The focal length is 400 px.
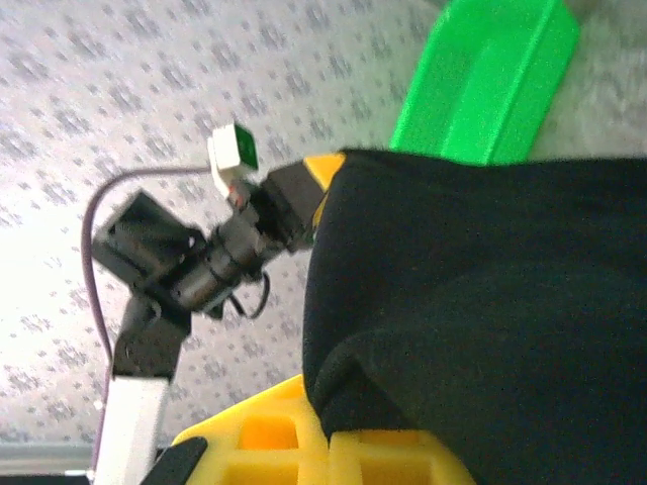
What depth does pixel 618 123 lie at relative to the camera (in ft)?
1.50

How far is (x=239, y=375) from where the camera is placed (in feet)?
2.67

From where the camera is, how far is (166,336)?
14.06 inches

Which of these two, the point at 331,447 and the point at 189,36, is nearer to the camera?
the point at 331,447

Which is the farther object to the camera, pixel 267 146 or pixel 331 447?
pixel 267 146

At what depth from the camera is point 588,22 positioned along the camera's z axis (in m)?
0.52

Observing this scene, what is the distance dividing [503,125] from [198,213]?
0.50 metres

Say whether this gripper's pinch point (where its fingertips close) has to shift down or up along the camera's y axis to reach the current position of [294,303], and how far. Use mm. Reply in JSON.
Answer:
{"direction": "down", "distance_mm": 88}

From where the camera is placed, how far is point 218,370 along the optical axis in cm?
80.0

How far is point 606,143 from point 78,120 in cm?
73.4

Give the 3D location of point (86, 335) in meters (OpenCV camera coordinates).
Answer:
(-0.427, 0.167, 0.701)

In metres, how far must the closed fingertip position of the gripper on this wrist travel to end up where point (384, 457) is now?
0.04

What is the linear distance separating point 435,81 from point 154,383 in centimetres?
64.6

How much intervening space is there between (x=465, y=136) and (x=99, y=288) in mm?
688

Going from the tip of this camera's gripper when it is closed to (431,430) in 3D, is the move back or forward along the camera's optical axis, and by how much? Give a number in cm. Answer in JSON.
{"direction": "back", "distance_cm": 3.0}

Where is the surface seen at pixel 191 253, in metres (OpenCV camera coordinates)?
(-0.121, 0.009, 0.357)

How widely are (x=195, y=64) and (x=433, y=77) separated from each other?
0.41 metres

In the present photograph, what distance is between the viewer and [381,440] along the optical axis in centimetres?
6.5

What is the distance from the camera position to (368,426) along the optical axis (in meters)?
0.07

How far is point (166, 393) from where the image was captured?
0.39 metres

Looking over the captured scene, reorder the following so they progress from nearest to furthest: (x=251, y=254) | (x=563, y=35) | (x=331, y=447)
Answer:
(x=331, y=447)
(x=251, y=254)
(x=563, y=35)

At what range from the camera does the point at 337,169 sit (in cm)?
33.3

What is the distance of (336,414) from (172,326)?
0.32 metres

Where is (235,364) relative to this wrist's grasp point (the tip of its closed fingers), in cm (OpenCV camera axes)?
(-18.5, 21.3, 71.2)

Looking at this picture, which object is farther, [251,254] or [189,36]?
[189,36]

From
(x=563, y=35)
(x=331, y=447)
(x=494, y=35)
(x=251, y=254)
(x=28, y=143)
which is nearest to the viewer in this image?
(x=331, y=447)

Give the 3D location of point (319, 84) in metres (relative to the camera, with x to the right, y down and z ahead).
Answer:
(-0.009, -0.285, 0.706)
